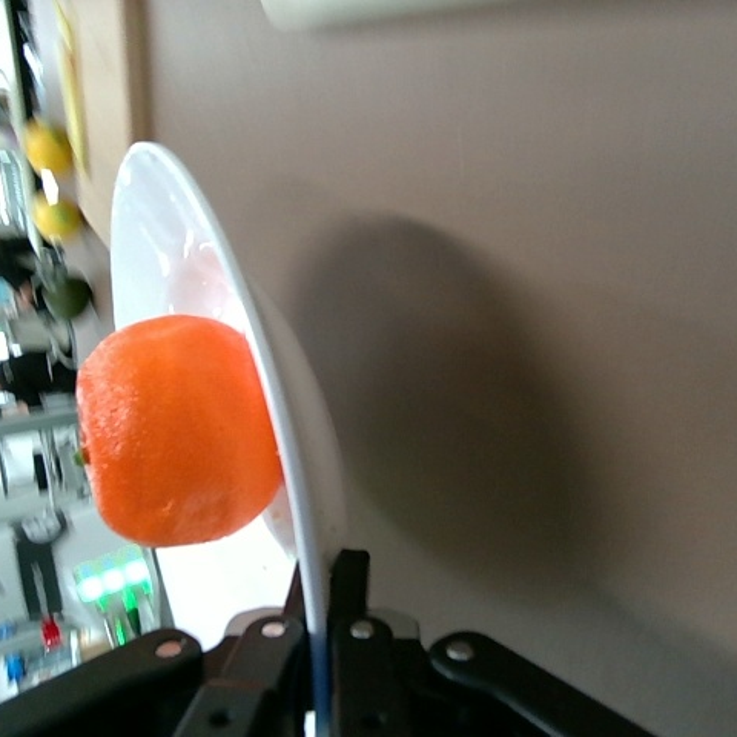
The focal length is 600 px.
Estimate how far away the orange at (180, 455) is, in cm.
18.3
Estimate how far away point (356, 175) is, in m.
0.221
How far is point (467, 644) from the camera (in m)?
0.110
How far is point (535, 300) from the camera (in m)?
0.155
